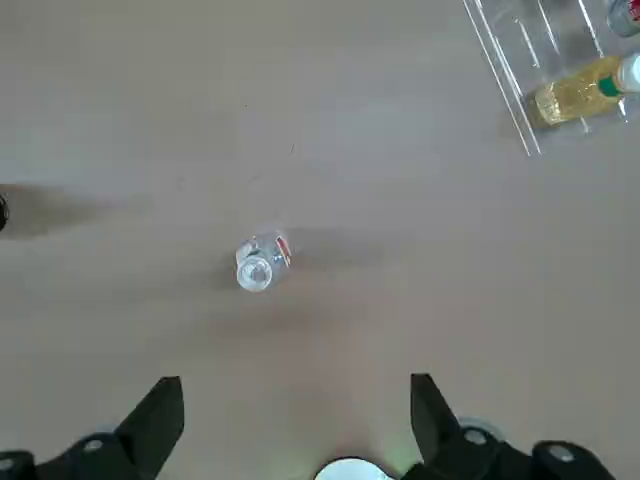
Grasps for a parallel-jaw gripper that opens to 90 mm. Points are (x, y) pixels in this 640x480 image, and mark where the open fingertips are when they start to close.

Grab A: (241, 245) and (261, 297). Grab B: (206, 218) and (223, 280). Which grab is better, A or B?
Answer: A

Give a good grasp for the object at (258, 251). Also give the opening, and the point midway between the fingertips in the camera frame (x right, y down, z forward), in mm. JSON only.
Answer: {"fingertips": [[247, 246], [261, 294]], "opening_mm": 63, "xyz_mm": [-83, 36, 481]}

